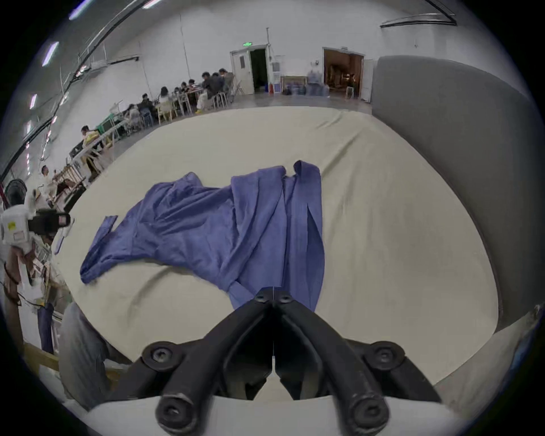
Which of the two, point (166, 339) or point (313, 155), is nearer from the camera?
point (166, 339)

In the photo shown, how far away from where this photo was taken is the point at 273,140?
563 mm

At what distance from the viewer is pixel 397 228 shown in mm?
272

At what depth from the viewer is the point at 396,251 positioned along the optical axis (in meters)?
0.241

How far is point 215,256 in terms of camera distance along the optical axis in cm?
25.2

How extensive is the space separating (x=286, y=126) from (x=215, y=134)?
342 millimetres

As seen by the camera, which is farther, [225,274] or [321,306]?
[225,274]

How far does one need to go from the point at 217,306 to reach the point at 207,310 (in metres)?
0.018

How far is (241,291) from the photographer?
215 millimetres

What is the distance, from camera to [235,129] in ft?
2.342

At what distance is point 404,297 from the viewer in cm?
18.4

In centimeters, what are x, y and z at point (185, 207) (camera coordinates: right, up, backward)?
(-18.4, 2.2, -30.9)

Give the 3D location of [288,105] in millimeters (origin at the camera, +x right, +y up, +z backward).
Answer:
(408, 2850, -3448)

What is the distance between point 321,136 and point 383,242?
0.489 metres

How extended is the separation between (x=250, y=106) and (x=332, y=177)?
4341mm

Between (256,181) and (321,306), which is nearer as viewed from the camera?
(321,306)

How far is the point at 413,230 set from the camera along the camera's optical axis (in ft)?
0.864

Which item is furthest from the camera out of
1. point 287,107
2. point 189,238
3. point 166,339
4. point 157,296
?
point 287,107

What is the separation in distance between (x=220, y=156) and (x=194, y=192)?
0.751ft

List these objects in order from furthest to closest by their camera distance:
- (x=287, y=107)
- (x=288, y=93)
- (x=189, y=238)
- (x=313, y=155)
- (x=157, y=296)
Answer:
(x=288, y=93) → (x=287, y=107) → (x=313, y=155) → (x=189, y=238) → (x=157, y=296)

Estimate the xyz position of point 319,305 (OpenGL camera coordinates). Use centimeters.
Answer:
(6.7, -12.4, -20.3)

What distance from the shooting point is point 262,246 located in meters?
0.263

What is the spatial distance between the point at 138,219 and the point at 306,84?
638.3 cm
